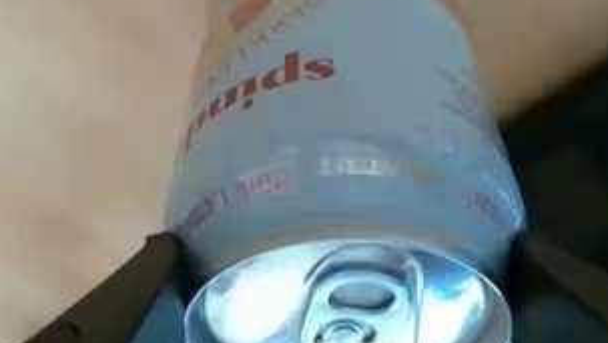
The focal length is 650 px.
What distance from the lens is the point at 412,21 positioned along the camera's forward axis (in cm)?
12.4

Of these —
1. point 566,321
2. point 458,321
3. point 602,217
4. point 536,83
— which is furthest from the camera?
point 536,83

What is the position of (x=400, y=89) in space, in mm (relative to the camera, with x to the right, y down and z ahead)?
(16, -14, 108)

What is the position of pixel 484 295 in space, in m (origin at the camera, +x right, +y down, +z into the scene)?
(0.029, 0.020, 0.105)

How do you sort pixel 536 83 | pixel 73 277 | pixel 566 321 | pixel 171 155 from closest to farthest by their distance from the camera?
pixel 566 321
pixel 536 83
pixel 171 155
pixel 73 277

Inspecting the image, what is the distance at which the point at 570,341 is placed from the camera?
88 mm

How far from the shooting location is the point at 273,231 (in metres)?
0.092

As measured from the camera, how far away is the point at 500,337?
0.109 m

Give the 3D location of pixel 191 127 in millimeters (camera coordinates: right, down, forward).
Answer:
(-21, -8, 119)

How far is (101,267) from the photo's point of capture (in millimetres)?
284

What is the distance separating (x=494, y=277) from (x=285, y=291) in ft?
0.106

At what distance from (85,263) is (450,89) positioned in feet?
0.702

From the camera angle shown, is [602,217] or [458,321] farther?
[602,217]

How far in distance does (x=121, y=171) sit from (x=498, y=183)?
0.569 ft

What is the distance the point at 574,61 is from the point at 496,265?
0.139 metres

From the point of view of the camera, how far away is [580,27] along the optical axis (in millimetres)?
206

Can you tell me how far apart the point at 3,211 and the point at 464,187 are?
0.718 ft

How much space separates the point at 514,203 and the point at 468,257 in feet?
0.062

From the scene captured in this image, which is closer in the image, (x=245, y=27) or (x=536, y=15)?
(x=245, y=27)

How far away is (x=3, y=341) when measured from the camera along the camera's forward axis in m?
0.324

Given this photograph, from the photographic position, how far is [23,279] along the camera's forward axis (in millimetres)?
290

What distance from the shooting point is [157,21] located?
8.02 inches

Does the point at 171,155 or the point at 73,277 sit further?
the point at 73,277
